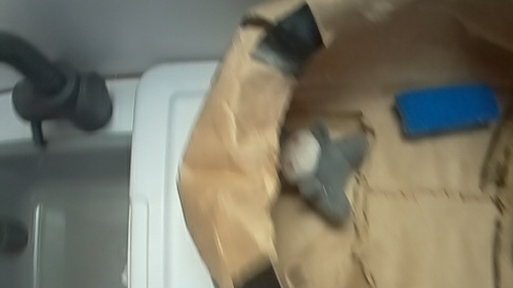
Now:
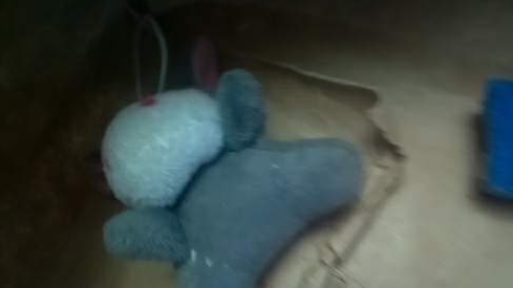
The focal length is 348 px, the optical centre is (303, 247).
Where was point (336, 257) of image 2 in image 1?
[363, 177]
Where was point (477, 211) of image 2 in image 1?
[406, 142]
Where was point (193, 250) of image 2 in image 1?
[324, 186]
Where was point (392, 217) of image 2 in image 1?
[376, 155]
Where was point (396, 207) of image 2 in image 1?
[376, 151]
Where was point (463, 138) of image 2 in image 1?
[391, 116]
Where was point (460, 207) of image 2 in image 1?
[399, 143]
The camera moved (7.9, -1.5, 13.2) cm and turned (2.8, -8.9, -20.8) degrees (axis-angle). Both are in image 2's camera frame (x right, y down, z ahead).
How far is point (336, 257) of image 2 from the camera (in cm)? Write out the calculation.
Match in image 1: (363, 177)
Lens distortion: small
With the camera's turn undone = (363, 177) rotated by (-2.8, 8.9, 20.8) degrees = (438, 228)
Disparity in x = 438 - 336 = 102 px
Pixels from centre = 438 - 303 = 135 px
Depth = (focal length * move right - pixels from centre * move ahead) / disparity = (348 * 7.9 - 135 * 13.2) / 102 = (2749.2 - 1782) / 102 = 967.2 / 102 = 9.5 cm
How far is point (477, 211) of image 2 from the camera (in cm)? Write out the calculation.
Match in image 1: (406, 142)
Lens distortion: small
With the camera's turn undone = (406, 142) rotated by (-2.8, 8.9, 20.8) degrees = (496, 209)
Disparity in x = 496 - 477 = 19 px
Pixels from centre = 496 - 303 = 193 px
Depth = (focal length * move right - pixels from centre * move ahead) / disparity = (348 * 7.9 - 193 * 13.2) / 19 = (2749.2 - 2547.6) / 19 = 201.6 / 19 = 10.6 cm
